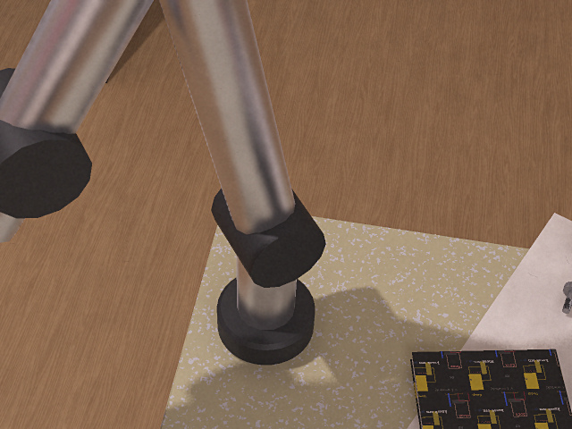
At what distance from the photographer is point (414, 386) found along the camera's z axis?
0.991m

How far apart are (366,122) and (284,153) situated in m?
0.197

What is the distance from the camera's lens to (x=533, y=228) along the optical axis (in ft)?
6.491

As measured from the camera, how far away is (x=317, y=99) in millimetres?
2195

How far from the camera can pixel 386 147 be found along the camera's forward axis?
2.108m

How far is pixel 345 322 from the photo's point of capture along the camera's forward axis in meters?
1.040

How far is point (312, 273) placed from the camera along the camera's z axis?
1079mm

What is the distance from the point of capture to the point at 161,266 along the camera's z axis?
6.211 ft

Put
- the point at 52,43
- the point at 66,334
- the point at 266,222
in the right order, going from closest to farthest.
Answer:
the point at 52,43 < the point at 266,222 < the point at 66,334

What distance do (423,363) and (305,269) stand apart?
6.66 inches

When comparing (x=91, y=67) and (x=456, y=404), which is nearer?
(x=91, y=67)

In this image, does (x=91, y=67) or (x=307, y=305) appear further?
(x=307, y=305)

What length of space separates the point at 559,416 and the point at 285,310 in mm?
277

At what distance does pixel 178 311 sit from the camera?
1829mm

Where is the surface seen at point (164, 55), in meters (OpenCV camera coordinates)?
(-0.270, -0.354, 2.273)

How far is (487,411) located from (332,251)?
245mm

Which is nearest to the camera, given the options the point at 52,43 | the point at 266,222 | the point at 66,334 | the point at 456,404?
the point at 52,43

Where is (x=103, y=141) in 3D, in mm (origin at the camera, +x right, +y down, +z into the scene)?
(-377, -150, 2097)

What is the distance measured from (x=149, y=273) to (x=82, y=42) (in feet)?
4.128

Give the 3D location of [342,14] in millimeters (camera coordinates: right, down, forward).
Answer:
(133, -468, 2384)

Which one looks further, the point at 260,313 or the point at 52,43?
the point at 260,313

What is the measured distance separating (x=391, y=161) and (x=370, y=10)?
0.487 meters

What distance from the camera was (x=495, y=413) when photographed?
960 mm
